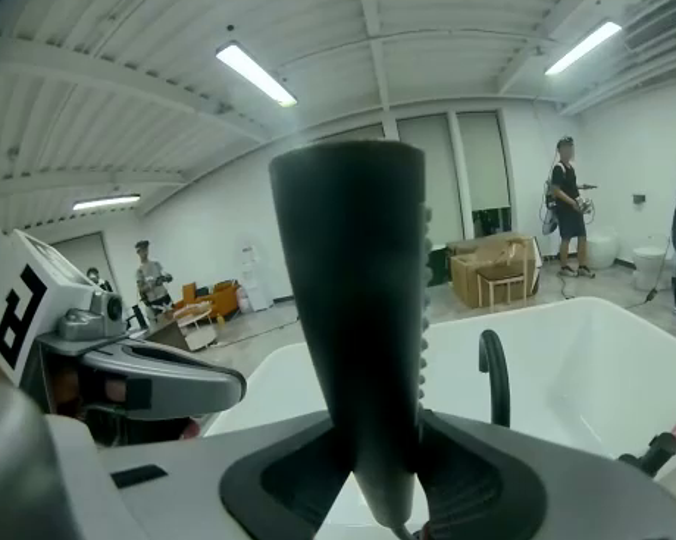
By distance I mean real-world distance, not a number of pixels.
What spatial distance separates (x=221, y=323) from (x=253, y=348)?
1594 millimetres

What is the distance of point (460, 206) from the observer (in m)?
3.130

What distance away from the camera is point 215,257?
14.314ft

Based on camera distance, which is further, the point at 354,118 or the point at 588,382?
the point at 354,118

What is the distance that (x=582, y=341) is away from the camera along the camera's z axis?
537 mm

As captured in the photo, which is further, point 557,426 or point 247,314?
point 247,314

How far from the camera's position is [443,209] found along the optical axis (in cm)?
323.8

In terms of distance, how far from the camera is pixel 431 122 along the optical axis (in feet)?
9.871

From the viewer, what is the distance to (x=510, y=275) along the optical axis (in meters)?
1.512

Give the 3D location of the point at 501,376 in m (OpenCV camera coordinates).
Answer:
(0.192, 0.125, 0.198)

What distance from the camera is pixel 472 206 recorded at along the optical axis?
3.080 meters

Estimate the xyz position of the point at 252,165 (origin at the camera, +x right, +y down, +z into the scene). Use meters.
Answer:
(-1.527, -1.821, 3.783)

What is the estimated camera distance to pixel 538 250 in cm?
165.7

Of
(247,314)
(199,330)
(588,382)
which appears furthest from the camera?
(247,314)

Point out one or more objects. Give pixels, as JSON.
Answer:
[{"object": "black shower head handle", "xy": [354, 327]}]

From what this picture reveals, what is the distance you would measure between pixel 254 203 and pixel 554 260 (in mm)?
5183

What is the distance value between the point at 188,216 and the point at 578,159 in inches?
282.39

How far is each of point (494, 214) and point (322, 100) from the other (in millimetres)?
3146
